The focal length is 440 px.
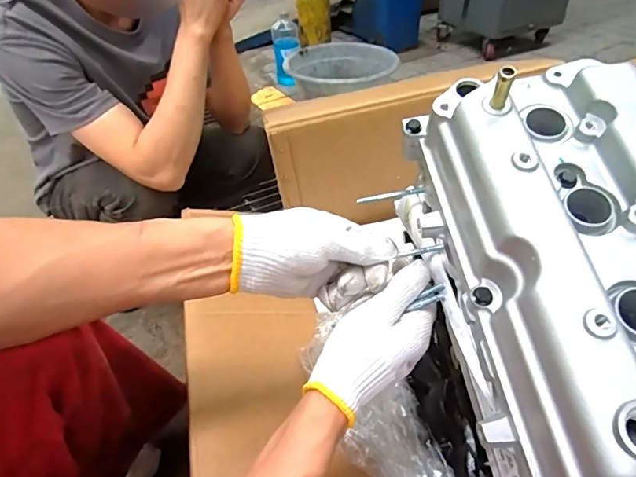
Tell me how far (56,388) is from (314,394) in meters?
0.243

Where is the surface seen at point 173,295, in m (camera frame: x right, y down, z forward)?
(-0.121, 0.049, 0.376)

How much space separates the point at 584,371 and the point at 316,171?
2.140 feet

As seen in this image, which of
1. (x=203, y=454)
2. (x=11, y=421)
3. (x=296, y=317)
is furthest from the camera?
(x=296, y=317)

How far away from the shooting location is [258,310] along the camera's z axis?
63.8cm

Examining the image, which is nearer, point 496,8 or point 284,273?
point 284,273

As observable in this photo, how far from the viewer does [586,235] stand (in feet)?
0.915

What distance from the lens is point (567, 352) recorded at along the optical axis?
221 mm

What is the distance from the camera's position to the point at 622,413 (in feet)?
0.652

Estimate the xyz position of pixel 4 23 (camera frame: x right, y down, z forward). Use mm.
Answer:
(-459, -312, 695)

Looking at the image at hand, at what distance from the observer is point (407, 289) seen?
15.30 inches

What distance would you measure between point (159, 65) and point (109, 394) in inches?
24.31

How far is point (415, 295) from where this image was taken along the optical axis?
0.393 meters

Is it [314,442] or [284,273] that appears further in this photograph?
[284,273]

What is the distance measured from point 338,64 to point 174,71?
1336 millimetres

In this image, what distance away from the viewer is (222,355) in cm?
55.8

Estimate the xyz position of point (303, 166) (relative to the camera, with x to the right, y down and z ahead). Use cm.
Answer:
(-2.6, -12.7, 81.5)

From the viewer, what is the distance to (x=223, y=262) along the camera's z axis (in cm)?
37.6

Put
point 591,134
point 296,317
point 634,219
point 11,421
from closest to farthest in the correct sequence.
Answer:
point 634,219 → point 591,134 → point 11,421 → point 296,317

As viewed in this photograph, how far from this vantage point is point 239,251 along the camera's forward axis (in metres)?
0.372

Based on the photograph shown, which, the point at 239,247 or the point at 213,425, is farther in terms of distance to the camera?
the point at 213,425

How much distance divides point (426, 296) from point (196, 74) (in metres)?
0.567

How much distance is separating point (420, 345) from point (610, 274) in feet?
0.522
